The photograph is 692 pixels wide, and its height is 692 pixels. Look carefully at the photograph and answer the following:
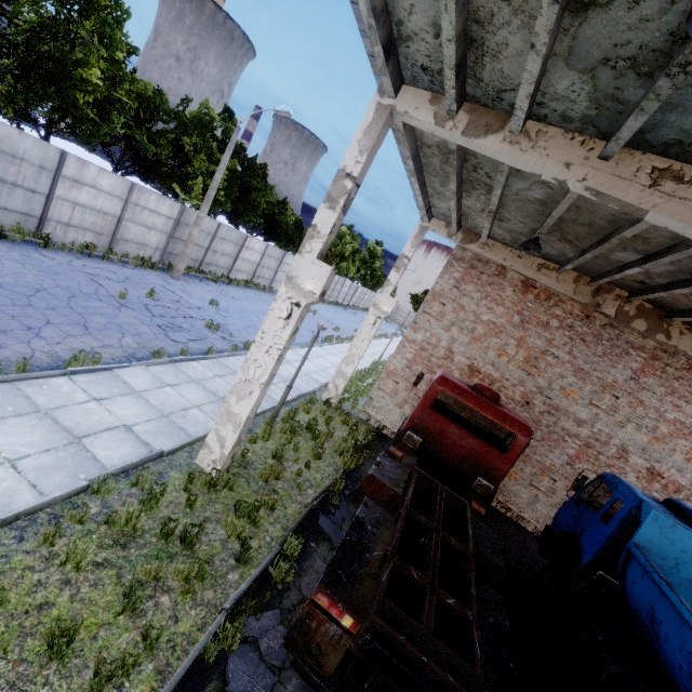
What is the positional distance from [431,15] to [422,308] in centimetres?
965

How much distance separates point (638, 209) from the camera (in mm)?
4797

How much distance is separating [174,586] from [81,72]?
19194 mm

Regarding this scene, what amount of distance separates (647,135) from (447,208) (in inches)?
255

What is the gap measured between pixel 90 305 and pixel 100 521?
8635 millimetres

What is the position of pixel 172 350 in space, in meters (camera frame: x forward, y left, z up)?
(11.26, 5.65, -0.16)

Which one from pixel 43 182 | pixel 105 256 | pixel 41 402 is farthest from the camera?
pixel 105 256

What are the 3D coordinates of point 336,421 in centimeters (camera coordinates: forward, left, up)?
(1271, 34, -276)

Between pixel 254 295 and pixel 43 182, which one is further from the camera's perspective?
pixel 254 295

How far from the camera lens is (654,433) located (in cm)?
1120

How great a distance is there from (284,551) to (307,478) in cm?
246

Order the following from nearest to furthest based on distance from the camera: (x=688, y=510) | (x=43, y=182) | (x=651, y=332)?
(x=688, y=510) < (x=651, y=332) < (x=43, y=182)

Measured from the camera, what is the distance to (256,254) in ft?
89.4

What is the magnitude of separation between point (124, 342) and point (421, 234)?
1027 cm

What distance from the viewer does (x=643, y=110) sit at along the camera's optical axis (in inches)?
148

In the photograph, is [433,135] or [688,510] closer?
[433,135]

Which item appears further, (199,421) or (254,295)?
(254,295)

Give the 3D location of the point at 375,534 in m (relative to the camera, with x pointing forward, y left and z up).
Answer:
(5.70, -0.49, -3.11)

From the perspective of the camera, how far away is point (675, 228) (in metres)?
4.78

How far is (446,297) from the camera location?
511 inches

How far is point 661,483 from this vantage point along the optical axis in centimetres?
1120

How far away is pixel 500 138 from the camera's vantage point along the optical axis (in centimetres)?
522

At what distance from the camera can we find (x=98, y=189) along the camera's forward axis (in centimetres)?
1514
